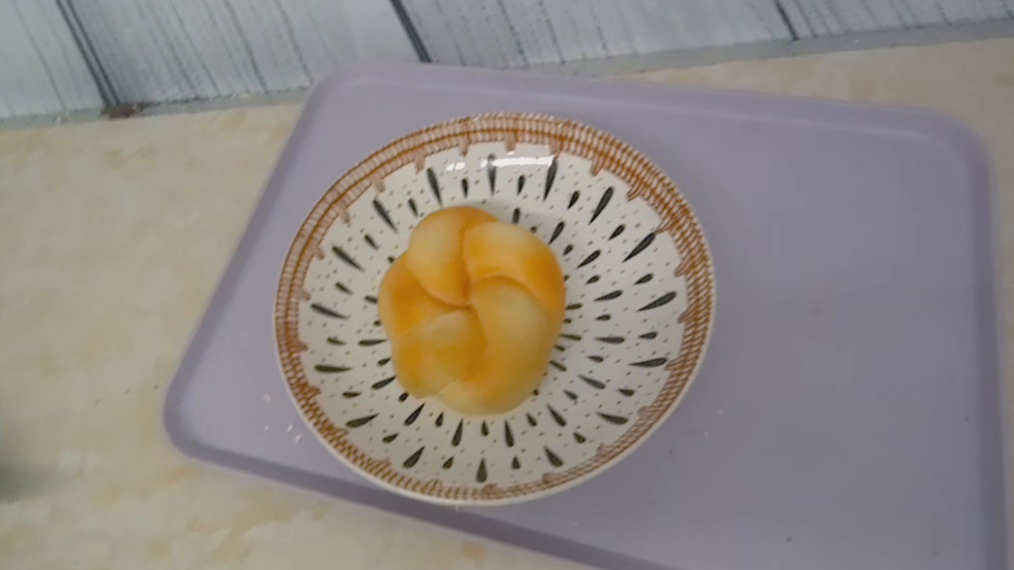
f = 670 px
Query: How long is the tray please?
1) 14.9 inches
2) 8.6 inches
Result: 1
